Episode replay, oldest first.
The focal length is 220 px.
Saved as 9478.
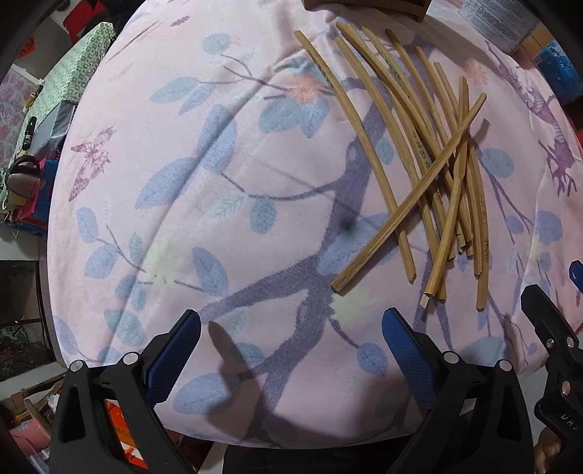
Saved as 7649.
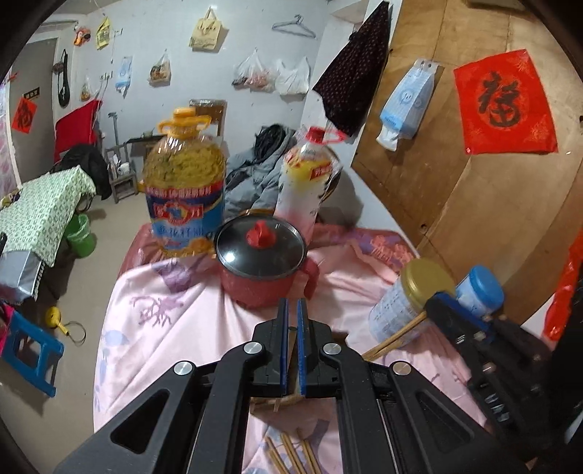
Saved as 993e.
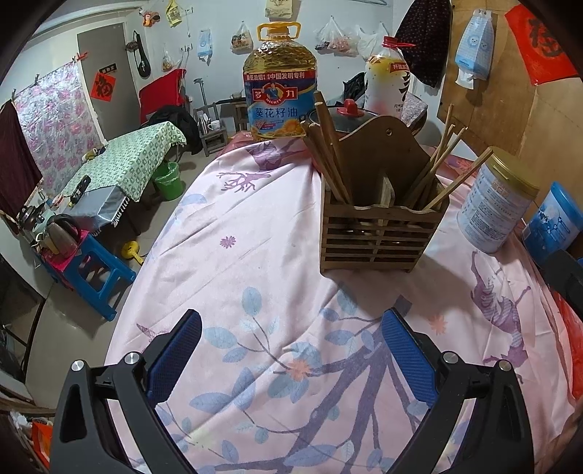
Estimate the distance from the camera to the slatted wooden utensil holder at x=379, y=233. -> 0.246 meters
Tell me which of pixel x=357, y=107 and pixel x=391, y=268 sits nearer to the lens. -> pixel x=391, y=268
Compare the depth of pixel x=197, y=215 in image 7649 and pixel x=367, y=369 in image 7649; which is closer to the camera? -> pixel x=367, y=369 in image 7649
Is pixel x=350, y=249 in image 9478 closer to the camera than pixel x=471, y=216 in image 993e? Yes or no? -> yes
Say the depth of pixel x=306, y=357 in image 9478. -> 0.123 meters
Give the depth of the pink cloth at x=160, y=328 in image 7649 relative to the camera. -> 0.361 meters
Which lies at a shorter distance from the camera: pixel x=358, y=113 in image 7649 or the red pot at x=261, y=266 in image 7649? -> the red pot at x=261, y=266 in image 7649
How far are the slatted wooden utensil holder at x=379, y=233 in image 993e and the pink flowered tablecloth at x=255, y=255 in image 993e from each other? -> 0.179 meters
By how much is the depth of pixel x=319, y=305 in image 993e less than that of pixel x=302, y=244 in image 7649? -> 0.150 meters
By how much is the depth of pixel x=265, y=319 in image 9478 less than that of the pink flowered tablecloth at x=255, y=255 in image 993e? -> 0.207 meters
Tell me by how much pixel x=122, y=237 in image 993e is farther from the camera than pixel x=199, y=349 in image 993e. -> 1.158 meters
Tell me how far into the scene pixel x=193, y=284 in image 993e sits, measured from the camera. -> 0.301 meters
